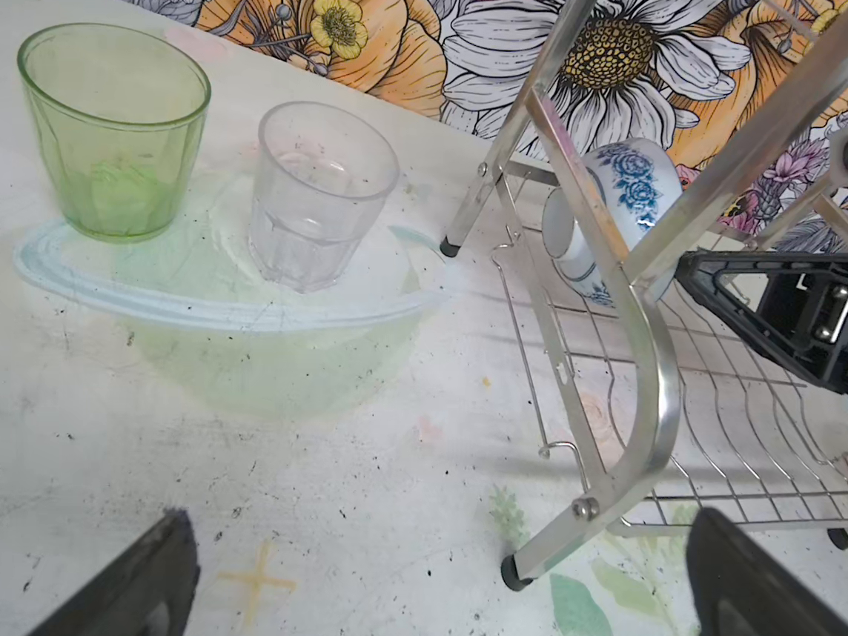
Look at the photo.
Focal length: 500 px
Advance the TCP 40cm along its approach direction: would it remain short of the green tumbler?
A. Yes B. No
B
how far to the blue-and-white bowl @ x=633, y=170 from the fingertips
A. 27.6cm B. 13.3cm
A
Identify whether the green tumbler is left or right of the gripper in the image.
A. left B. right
A
